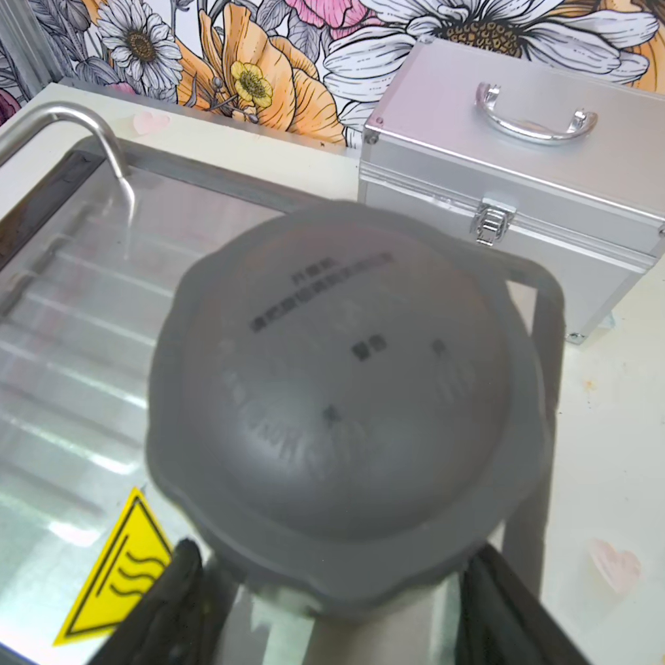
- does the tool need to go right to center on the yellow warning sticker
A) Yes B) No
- B) No
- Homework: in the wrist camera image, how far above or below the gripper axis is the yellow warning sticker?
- 1.3 cm down
